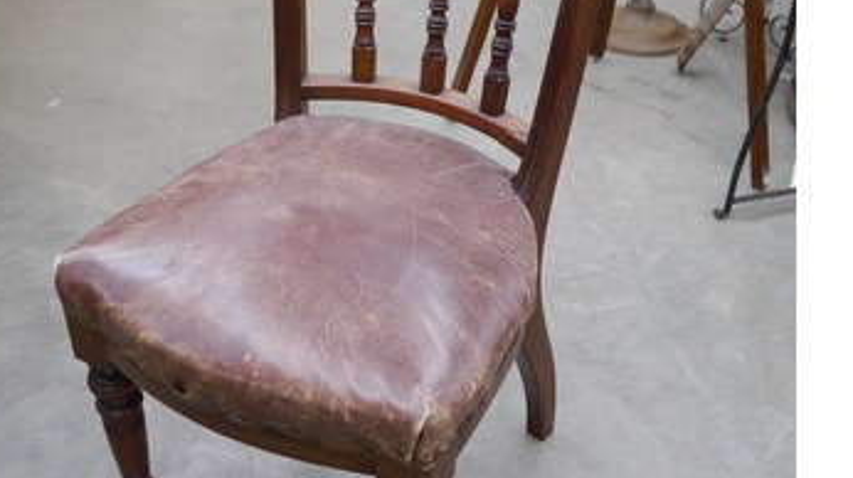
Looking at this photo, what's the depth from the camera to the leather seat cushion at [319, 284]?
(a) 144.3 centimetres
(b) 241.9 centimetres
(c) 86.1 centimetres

a

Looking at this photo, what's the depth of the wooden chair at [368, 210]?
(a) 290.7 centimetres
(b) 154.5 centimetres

b

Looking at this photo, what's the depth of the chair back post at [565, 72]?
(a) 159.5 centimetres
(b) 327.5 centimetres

a

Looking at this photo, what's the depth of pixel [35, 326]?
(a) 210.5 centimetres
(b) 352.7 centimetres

a

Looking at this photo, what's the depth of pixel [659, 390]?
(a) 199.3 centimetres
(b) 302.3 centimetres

a

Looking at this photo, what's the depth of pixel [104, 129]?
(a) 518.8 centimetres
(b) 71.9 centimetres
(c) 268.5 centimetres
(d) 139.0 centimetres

c

